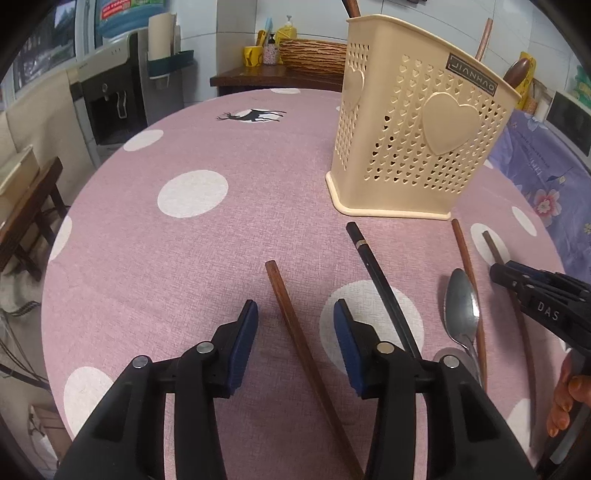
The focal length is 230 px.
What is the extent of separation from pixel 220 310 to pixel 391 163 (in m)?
0.156

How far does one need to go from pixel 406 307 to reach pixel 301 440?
0.353 ft

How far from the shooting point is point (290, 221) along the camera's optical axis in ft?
0.580

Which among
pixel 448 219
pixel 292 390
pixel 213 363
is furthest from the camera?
pixel 448 219

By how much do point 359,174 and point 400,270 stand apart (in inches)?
3.06

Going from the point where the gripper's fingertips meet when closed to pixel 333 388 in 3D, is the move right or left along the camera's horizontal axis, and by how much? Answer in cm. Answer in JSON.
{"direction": "right", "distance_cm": 2.0}

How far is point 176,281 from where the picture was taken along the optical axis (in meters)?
0.135

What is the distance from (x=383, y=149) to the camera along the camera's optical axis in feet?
0.451

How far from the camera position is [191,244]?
15.5 centimetres

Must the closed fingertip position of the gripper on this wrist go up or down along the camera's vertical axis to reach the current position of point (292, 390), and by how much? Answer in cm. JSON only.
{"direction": "down", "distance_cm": 4.1}

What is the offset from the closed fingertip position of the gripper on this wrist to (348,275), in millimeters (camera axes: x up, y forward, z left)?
(16, 20, -36)

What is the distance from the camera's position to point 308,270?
0.494 ft

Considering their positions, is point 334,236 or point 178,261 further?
point 334,236

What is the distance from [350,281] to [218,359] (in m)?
0.101

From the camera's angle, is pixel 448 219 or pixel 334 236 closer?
pixel 334 236

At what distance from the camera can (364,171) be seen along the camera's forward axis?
0.154 m

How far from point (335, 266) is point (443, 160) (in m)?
0.122

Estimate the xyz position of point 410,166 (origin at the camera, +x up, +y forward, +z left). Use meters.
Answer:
(0.063, 0.152, -0.089)

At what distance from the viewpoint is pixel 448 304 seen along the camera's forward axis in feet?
0.427

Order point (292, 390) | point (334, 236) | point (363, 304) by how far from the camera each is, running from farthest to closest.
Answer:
point (334, 236) → point (363, 304) → point (292, 390)

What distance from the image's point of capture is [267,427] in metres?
0.089

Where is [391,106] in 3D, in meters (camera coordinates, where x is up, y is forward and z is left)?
(0.086, 0.109, -0.058)

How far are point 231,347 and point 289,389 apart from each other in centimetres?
4.8

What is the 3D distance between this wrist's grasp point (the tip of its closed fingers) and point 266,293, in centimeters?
2.1

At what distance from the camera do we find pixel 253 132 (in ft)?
0.900

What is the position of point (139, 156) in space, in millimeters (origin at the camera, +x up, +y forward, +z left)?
(122, 232, 210)
